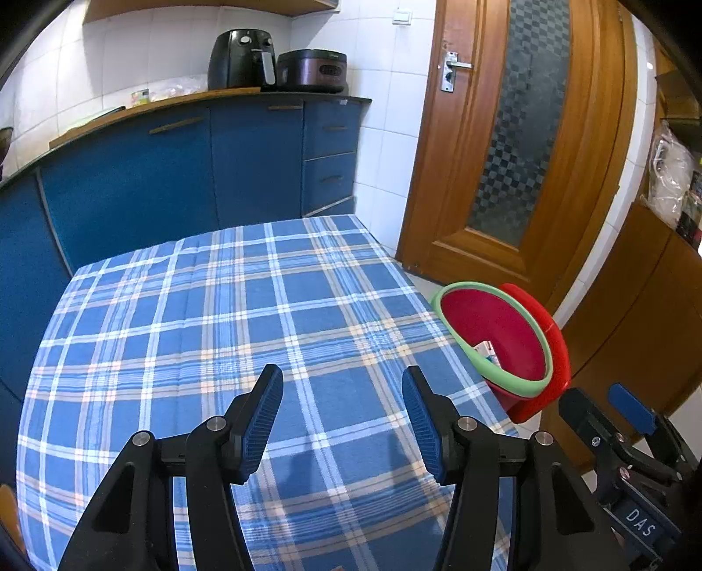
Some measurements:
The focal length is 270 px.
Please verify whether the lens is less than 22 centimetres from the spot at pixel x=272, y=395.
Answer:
Yes.
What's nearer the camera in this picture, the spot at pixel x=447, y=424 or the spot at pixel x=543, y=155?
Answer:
The spot at pixel x=447, y=424.
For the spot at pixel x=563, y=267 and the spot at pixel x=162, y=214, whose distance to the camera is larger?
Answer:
The spot at pixel x=563, y=267.
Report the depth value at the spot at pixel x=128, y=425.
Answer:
16.6 centimetres.
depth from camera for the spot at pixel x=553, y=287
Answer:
94.1 centimetres.
